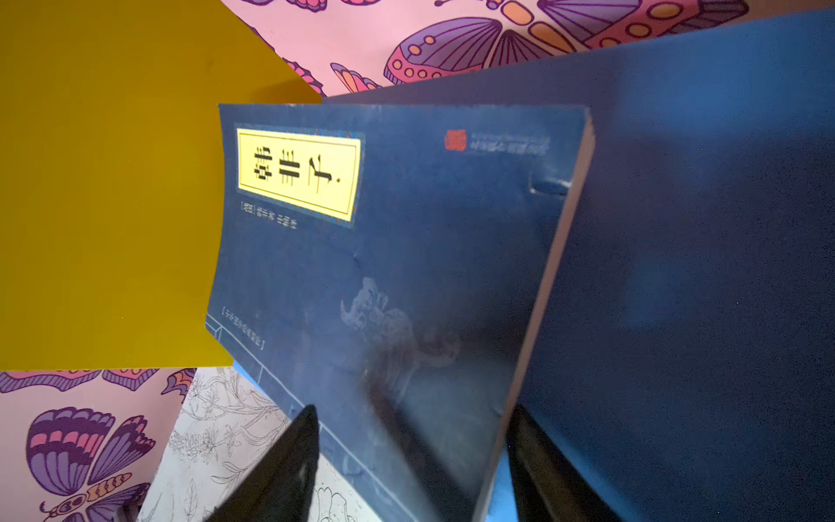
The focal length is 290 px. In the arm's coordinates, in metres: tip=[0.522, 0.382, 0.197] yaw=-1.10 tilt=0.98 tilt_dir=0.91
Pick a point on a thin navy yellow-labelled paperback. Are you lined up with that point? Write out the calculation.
Thin navy yellow-labelled paperback: pixel (384, 253)
Going straight down, the gripper lands at: (413, 420)
Offset right in the image: about -0.004 m
Offset up in the image: about 0.052 m
Image right, in the arm's axes = (cos(yaw), sin(yaw)) = (cos(-1.10), sin(-1.10)) = (0.454, -0.891)
Image up, in the arm's axes = (-sin(yaw), cos(yaw)) = (0.891, 0.454)
Move = offset right * image right + offset up * image up = -0.004 * (0.454, -0.891) + 0.052 * (0.891, 0.454) = (0.045, 0.027) m
Target = tip + move = (0.522, 0.382) + (0.045, 0.027) = (0.567, 0.409) m
Length of the move = sqrt(0.045^2 + 0.027^2) = 0.052 m
Lined up (within 0.02 m)? 0.052 >= 0.02, so no
